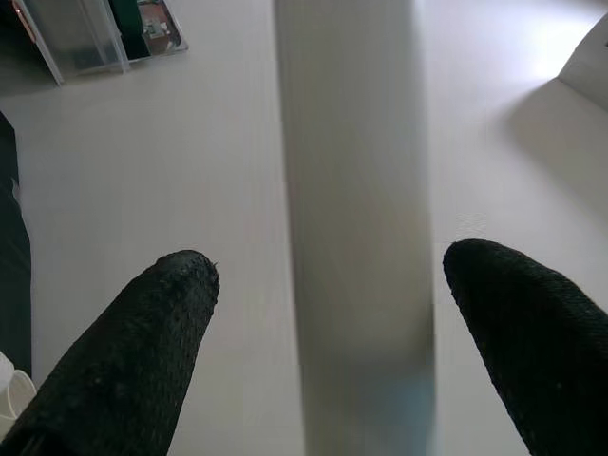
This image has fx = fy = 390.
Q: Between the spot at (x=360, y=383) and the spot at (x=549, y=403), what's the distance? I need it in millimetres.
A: 39 millimetres
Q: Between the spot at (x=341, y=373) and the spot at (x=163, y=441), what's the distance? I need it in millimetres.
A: 40 millimetres
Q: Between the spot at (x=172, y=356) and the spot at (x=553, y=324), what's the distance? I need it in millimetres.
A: 67 millimetres
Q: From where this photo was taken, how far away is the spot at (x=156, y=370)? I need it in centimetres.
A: 6.6 centimetres
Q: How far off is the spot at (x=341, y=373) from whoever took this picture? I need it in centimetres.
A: 9.0 centimetres
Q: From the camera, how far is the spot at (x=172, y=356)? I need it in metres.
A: 0.072 metres
